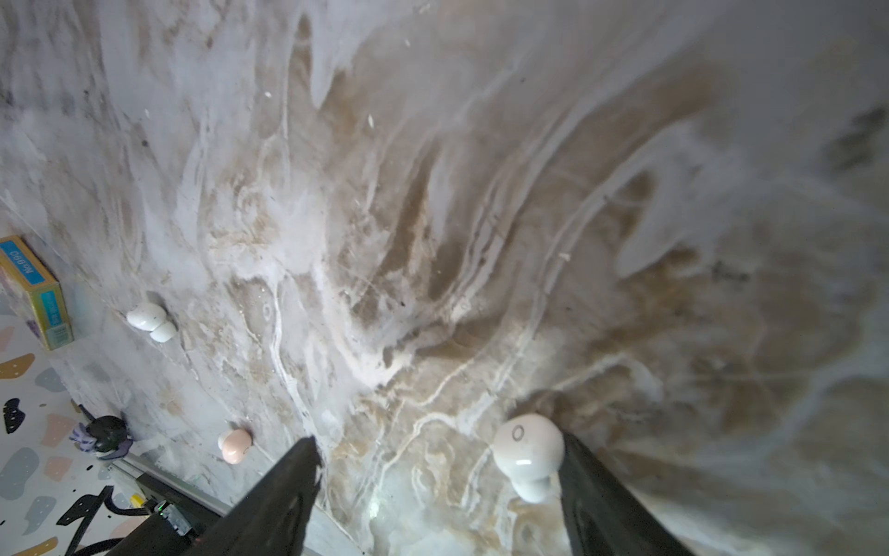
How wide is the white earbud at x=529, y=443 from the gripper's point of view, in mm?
Best guess: 20 mm.
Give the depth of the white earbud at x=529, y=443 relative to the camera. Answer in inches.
That's 3.5 in.
